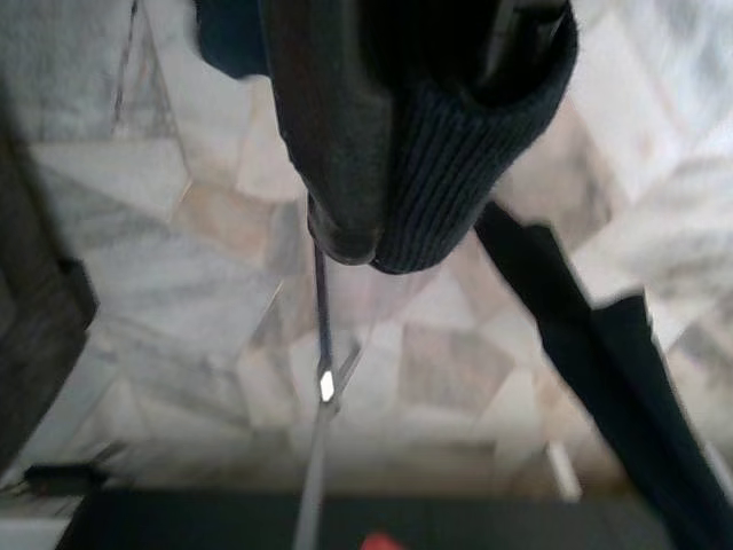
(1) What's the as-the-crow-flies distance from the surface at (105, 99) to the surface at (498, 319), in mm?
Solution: About 889 mm.
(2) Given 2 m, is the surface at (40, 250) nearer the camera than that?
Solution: Yes.
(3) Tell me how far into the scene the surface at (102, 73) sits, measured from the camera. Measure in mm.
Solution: About 777 mm.
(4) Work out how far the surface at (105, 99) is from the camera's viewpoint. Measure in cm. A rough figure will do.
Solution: About 80 cm.
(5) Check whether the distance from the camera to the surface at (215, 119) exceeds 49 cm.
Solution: Yes.
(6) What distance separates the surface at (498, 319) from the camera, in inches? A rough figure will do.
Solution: About 41 in.
